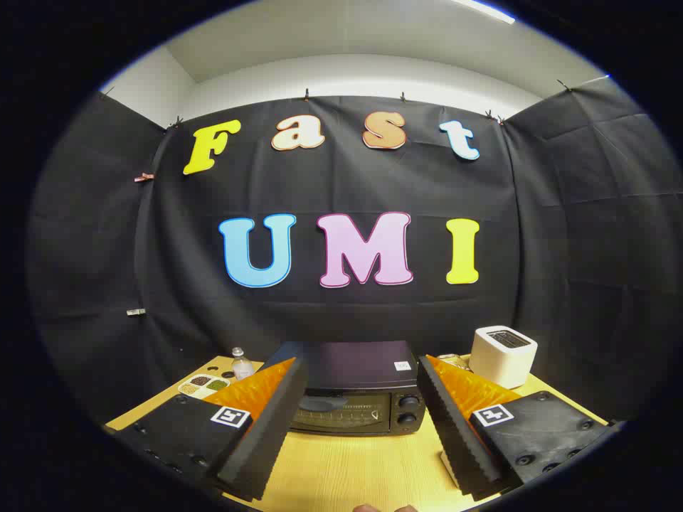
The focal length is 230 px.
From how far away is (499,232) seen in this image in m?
0.886

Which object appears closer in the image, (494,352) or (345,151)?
(494,352)

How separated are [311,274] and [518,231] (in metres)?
0.986

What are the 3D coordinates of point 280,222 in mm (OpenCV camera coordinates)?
(-243, -155, 898)

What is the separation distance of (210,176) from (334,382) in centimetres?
105.1

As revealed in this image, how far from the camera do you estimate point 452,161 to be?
0.908 meters

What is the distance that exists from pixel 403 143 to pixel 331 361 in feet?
3.302

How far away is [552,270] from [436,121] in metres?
1.008

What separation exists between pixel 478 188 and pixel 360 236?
614mm

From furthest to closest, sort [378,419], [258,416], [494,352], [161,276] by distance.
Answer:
[161,276] > [494,352] > [378,419] > [258,416]

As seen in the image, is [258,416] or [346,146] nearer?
[258,416]

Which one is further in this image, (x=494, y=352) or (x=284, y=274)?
(x=284, y=274)

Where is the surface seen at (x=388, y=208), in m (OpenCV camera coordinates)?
(0.183, -0.218, 0.899)

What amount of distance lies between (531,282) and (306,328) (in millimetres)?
1052

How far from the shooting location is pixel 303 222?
0.899 metres

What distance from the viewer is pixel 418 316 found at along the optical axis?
33.80 inches

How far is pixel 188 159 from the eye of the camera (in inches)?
34.98

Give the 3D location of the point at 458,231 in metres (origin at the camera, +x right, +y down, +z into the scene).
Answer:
(0.488, -0.123, 0.888)

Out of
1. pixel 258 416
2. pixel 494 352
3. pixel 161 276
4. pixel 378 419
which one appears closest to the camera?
pixel 258 416

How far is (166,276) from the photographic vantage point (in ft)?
2.692

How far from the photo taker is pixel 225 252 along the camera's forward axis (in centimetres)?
88.4

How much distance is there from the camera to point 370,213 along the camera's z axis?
90.0 cm

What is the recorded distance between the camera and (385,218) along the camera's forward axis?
0.898 meters
